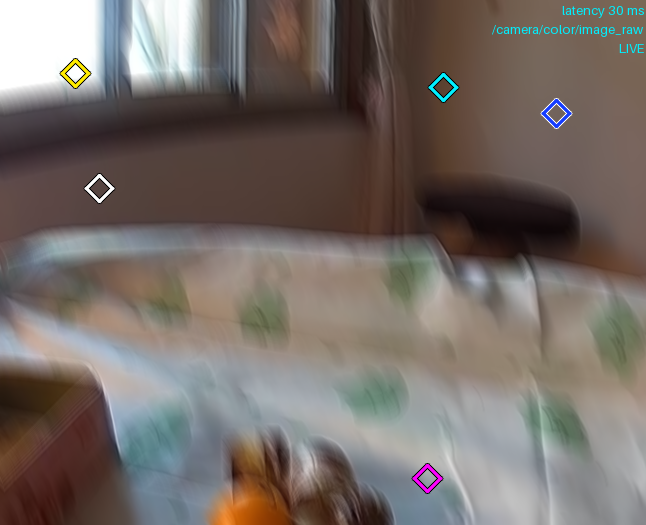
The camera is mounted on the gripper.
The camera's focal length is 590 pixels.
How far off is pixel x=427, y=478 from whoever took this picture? 1.0 feet
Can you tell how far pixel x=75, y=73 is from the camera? 4.8 feet
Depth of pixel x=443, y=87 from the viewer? 8.4 feet
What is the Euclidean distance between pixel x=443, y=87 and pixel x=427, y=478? 8.1 feet
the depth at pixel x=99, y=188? 4.8 feet
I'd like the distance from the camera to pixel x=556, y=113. 7.6 feet
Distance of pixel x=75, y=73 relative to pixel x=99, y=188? 1.1 feet
